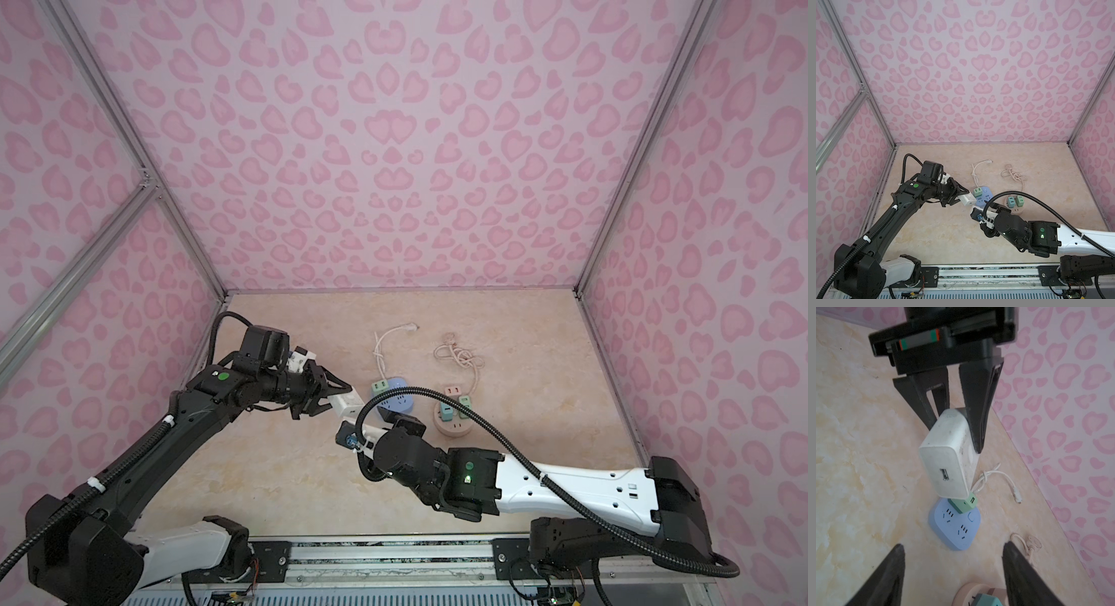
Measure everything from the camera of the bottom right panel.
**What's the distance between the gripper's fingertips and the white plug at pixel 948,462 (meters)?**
Around 0.055 meters, I'd say.

